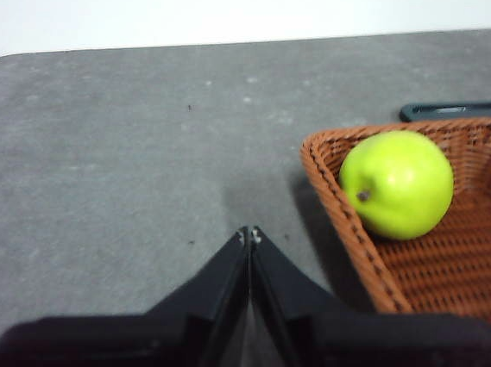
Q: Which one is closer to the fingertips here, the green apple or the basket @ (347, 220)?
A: the basket
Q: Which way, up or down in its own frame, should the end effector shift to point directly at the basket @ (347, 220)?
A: down
